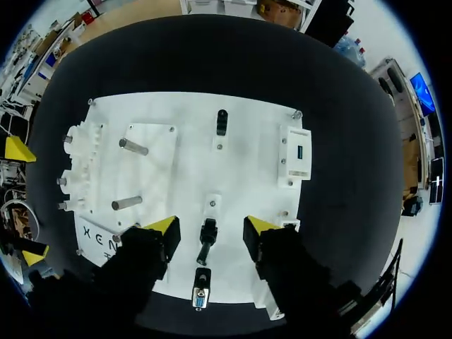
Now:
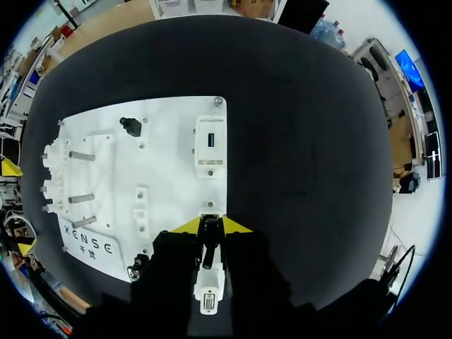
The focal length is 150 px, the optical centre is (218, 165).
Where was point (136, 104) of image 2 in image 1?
[207, 97]
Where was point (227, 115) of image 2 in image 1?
hidden
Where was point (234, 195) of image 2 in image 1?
[302, 205]
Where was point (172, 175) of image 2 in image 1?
[253, 182]
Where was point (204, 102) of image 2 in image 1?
[281, 112]
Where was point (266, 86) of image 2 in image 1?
[326, 106]
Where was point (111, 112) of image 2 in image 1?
[171, 100]
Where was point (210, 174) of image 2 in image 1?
[290, 184]
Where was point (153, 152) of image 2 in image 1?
[232, 155]
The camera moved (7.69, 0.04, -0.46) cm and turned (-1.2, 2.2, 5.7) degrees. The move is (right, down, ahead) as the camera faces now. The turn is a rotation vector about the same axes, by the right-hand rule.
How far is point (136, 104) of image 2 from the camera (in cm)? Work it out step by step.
Match in image 1: (207, 97)
Lens distortion: too large to triangulate
Estimated depth ≈ 15.6 cm
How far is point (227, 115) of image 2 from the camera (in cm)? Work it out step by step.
Match in image 1: hidden, so can't triangulate
Estimated depth ≈ 16.3 cm
